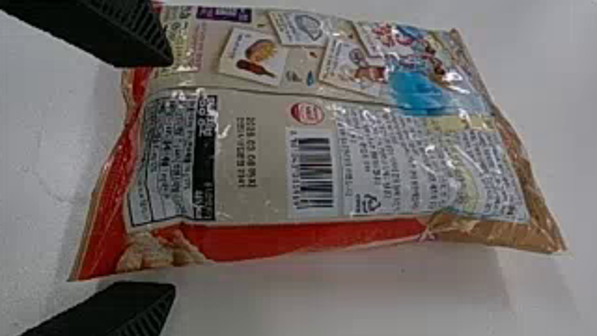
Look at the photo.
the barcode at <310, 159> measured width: 1.9cm
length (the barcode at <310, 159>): 3.8cm
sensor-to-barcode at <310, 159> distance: 17.4cm
